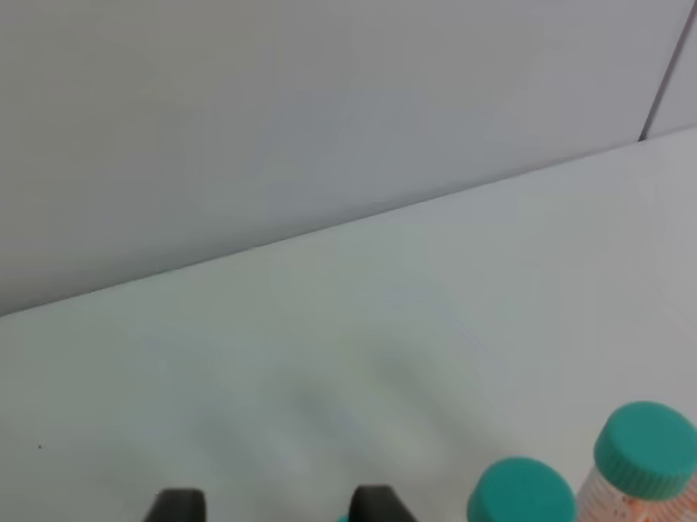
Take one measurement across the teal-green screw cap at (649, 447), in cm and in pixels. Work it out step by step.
Actual size: about 2.2 cm
Opposite edges: (627, 492), (670, 407)
Apparent size = sqrt((670 - 627)^2 + (492 - 407)^2) = 95 px
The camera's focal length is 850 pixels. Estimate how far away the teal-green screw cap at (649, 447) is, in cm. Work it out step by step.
Depth = focal length * actual size / apparent size = 850 * 2.2 / 95 = 19.7 cm
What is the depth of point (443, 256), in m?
0.384
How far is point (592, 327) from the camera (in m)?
0.359
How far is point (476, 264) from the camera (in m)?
0.381
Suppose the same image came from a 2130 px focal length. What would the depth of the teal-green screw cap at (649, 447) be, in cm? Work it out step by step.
Depth = focal length * actual size / apparent size = 2130 * 2.2 / 95 = 49.3 cm
